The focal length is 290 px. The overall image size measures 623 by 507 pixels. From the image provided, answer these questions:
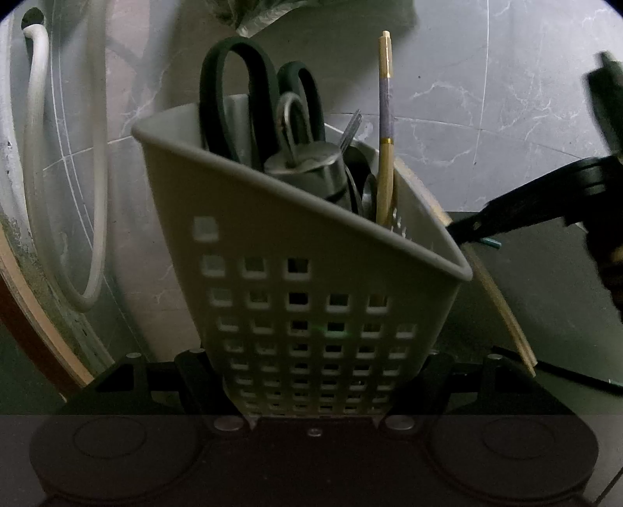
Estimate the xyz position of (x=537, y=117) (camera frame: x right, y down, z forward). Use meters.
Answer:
(0.437, -0.291, 0.389)

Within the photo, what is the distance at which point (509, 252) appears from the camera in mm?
348

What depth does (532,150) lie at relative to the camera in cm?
43.2

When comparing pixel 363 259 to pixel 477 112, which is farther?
pixel 477 112

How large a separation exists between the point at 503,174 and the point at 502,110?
0.428 ft

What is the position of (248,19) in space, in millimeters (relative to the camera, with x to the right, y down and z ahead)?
(-63, -235, 197)

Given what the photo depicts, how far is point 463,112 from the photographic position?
381mm

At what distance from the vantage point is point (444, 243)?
0.237ft

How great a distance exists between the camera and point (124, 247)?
1.379 feet

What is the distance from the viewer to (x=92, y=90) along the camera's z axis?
26.5cm

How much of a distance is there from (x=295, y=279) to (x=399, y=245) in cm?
2.4

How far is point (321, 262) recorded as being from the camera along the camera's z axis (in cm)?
6.3

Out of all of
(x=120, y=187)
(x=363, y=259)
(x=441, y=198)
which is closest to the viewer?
(x=363, y=259)

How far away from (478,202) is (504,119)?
0.17 metres

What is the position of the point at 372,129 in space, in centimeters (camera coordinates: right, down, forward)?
(8.5, -19.9, 38.5)

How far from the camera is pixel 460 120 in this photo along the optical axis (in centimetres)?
39.0

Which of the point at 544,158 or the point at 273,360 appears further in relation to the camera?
the point at 544,158

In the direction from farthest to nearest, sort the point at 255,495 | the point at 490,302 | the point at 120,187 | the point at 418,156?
the point at 418,156
the point at 120,187
the point at 490,302
the point at 255,495

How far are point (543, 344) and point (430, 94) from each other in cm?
37.1

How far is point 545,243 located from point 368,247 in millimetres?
494

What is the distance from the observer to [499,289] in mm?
282

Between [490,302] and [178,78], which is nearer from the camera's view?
[490,302]

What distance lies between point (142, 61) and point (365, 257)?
1.369 ft
